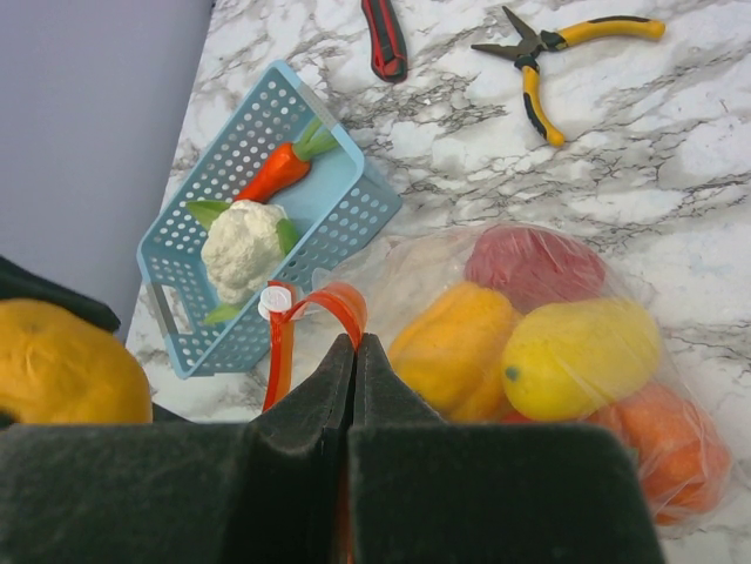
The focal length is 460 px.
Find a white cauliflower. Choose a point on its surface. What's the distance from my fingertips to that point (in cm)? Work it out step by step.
Where the fingertips would meet: pixel (359, 345), depth ≈ 14.9 cm
White cauliflower: pixel (241, 253), depth ≈ 46.3 cm
Ahead = object depth − fingertip depth = 46.3 − 14.9 = 31.4 cm
Right of the fingertips ≈ -13.2 cm
Down from the fingertips ≈ -5.1 cm
Total distance = √(ahead² + right² + down²) = √(31.4² + (-13.2)² + (-5.1)²) = 34.4 cm
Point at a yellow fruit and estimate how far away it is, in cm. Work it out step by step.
Location: (577, 357)
Edges: (575, 302), (588, 414)
Apparent span = √((588 − 575)² + (414 − 302)²) = 113 px
Actual span ≈ 6.0 cm
Depth = focal length × actual span / apparent span = 460 × 6.0 / 113 = 24.4 cm
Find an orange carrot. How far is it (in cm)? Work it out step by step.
Location: (285, 167)
Edges: (272, 152), (294, 182)
Apparent span = √((294 − 272)² + (182 − 152)²) = 37 px
Actual span ≈ 4.1 cm
Depth = focal length × actual span / apparent span = 460 × 4.1 / 37 = 51.0 cm
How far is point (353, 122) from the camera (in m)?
0.521
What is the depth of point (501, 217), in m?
0.397
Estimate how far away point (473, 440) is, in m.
0.035
